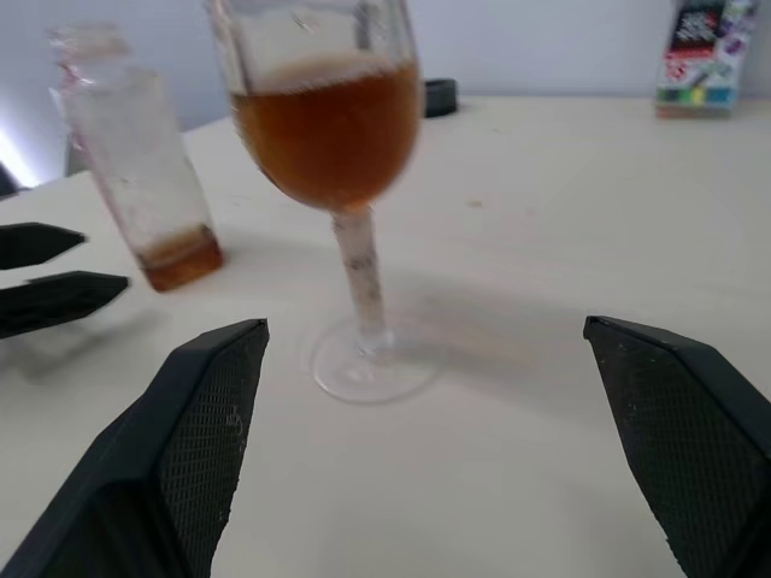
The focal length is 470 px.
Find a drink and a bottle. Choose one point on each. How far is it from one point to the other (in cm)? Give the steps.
Drink: at (328, 125), depth ≈ 15.0 cm
Bottle: at (118, 114), depth ≈ 27.7 cm
Offset across the image ≈ 14.8 cm
Depth offset = 27.7 - 15.0 = 12.7 cm
Straight-line distance = √(offset across the image² + depth offset²) = √(14.8² + 12.7²) = 19.5 cm
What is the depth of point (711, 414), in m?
0.065
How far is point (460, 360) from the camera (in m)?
0.220
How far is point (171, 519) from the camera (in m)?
0.060
